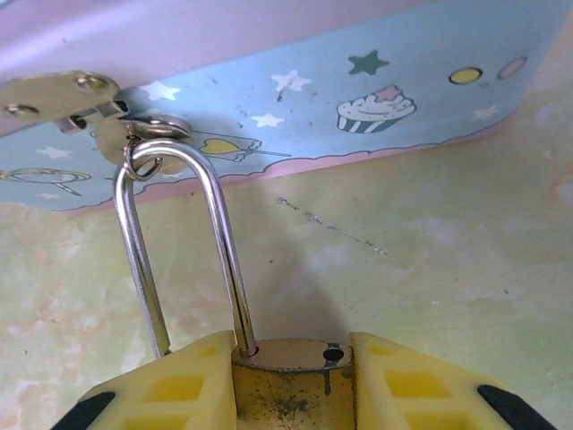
The distance from the point at (221, 98) to the padlock at (288, 394) is 6.1 centimeters.
Between the padlock at (288, 394) and the point at (34, 367), the one that comes first in depth is the padlock at (288, 394).
Of the point at (221, 98) and the point at (74, 298), the one sitting further away is the point at (74, 298).
